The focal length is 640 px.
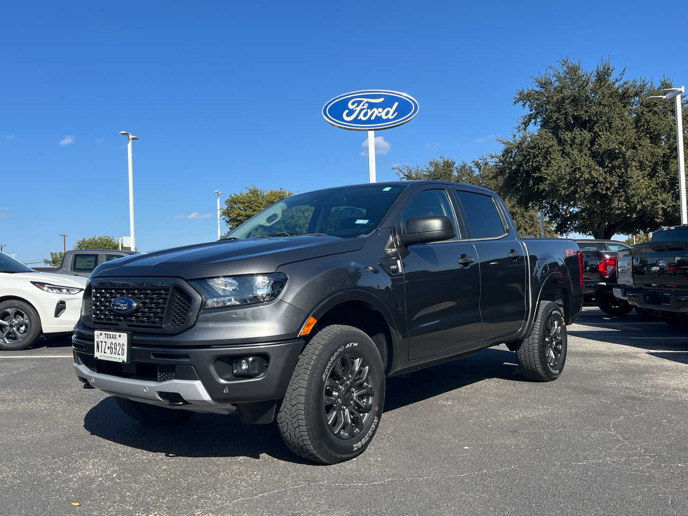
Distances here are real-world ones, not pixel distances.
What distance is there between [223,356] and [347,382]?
0.85 metres

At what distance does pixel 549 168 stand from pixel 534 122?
3662mm

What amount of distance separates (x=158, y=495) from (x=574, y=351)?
6.49m

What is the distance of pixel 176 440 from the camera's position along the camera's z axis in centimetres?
449

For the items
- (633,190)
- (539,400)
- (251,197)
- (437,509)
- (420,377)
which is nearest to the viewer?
(437,509)

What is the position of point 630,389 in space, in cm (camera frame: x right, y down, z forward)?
(266, 123, 608)

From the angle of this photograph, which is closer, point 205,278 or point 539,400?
point 205,278

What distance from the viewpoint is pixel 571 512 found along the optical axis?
3.25 metres

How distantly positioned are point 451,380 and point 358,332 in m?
2.78

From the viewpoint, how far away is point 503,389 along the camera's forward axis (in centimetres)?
609

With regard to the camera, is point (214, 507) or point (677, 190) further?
point (677, 190)

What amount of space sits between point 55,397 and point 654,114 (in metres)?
29.9

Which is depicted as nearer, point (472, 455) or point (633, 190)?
point (472, 455)

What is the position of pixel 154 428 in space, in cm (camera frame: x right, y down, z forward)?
(-142, 128, 477)

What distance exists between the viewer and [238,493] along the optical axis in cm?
350

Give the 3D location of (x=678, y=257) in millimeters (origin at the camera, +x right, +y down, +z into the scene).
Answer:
(4231, -11, 8287)

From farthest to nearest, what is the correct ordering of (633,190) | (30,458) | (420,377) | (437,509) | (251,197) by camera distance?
(251,197), (633,190), (420,377), (30,458), (437,509)

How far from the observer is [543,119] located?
30.8m

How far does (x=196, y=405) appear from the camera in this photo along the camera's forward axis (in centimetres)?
360

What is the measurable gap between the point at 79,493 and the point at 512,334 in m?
3.91

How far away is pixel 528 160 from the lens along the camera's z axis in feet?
98.8

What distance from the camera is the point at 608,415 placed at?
5.11 metres

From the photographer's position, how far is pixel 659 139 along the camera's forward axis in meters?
29.3
